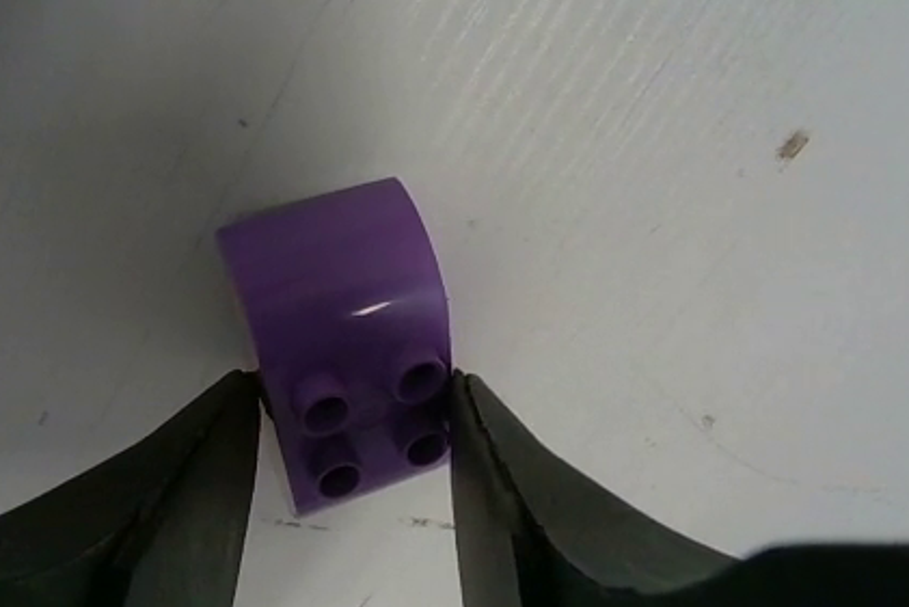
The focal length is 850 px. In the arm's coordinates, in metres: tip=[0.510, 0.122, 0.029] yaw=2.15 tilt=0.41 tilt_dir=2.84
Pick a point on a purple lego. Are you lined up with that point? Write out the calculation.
Purple lego: pixel (335, 273)
Going straight down, the gripper lands at: (351, 392)
Offset right in the picture ≈ -0.002 m
Offset up in the picture ≈ 0.029 m
Picture right, in the arm's axes = (cos(yaw), sin(yaw)) = (cos(2.15), sin(2.15)) = (-0.547, 0.837)
Picture up, in the arm's axes = (-sin(yaw), cos(yaw)) = (-0.837, -0.547)
Move = offset right × picture right + offset up × picture up = -0.002 × (-0.547, 0.837) + 0.029 × (-0.837, -0.547) = (-0.023, -0.018) m
New position = tip + move = (0.510, 0.122) + (-0.023, -0.018) = (0.487, 0.104) m
Distance to move = √((-0.023)² + (-0.018)²) = 0.029 m
Lined up (within 0.02 m)? 0.029 ≥ 0.02, so no
